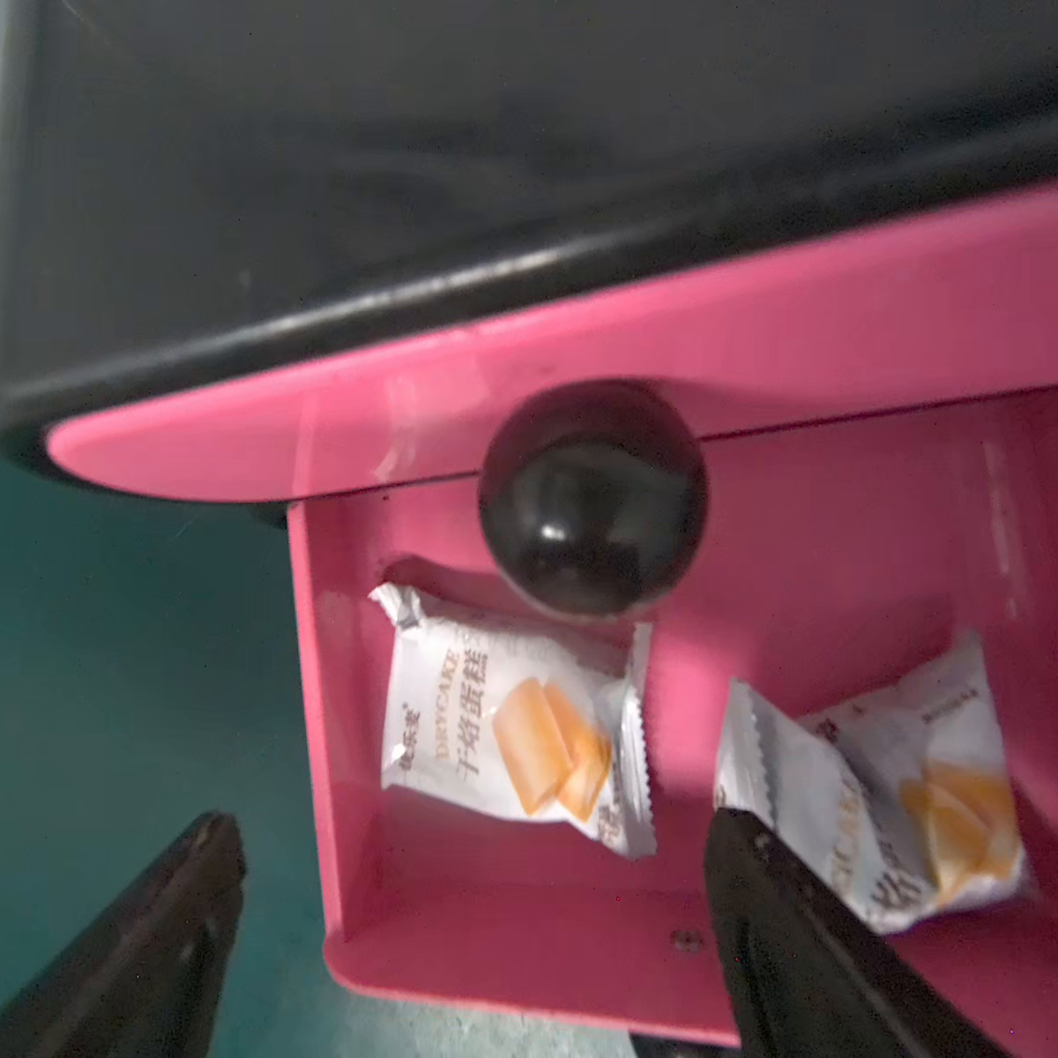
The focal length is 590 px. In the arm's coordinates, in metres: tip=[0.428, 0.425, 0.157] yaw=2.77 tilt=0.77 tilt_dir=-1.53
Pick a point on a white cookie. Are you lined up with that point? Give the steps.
White cookie: at (513, 732)
Where the gripper would land if it went straight down: (532, 797)
Offset right in the image ~ -0.004 m
Offset up in the image ~ 0.013 m
Image right, in the arm's axes = (cos(yaw), sin(yaw)) = (cos(2.77), sin(2.77)) = (-0.932, 0.363)
Image up, in the arm's axes = (-sin(yaw), cos(yaw)) = (-0.363, -0.932)
Move = offset right * image right + offset up * image up = -0.004 * (-0.932, 0.363) + 0.013 * (-0.363, -0.932) = (-0.001, -0.014) m
Goal = tip + move = (0.428, 0.425) + (-0.001, -0.014) = (0.427, 0.411) m
Distance to move = sqrt((-0.001)**2 + (-0.014)**2) = 0.014 m
Lined up (within 0.02 m)? 0.014 < 0.02, so yes
